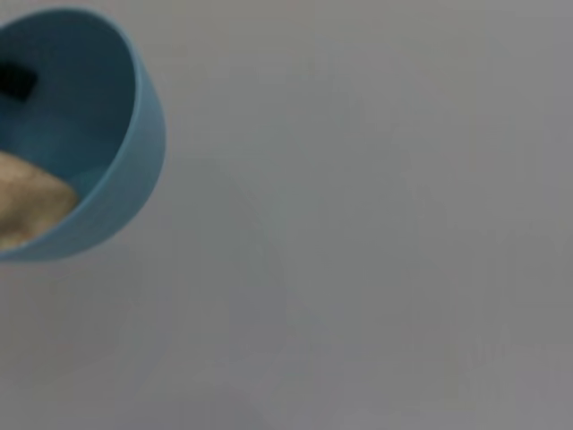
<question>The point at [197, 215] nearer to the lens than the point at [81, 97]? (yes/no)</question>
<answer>No.</answer>
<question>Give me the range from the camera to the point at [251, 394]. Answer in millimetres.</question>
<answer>446 mm.</answer>
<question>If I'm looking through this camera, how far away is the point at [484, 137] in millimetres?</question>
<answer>452 mm.</answer>
